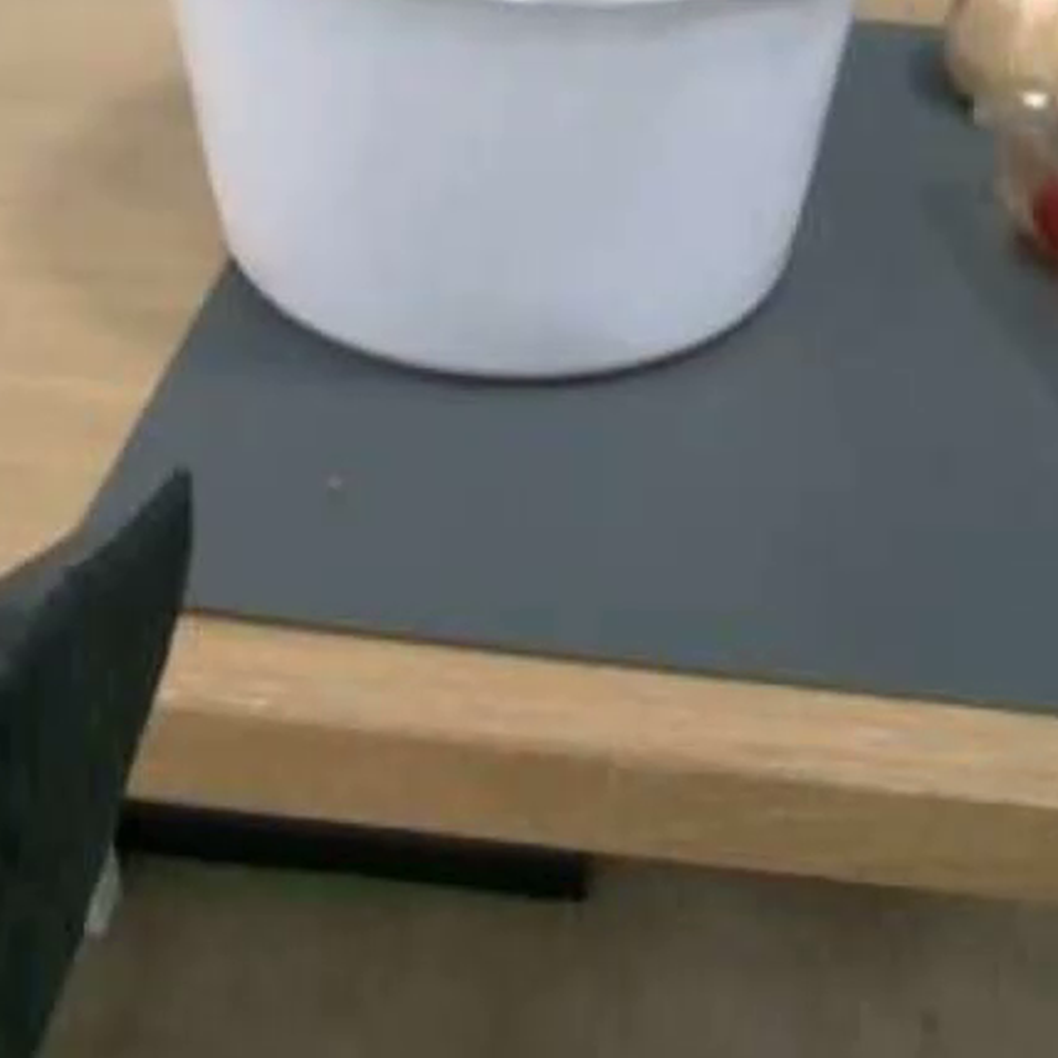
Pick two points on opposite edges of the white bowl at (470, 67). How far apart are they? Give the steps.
True span ≈ 17.7 cm
Endpoints: (189, 67), (836, 67)
Span in pixels = 836 − 189 = 647 px
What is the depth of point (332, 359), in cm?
34.7
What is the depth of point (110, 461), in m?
0.316
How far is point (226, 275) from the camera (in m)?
0.376
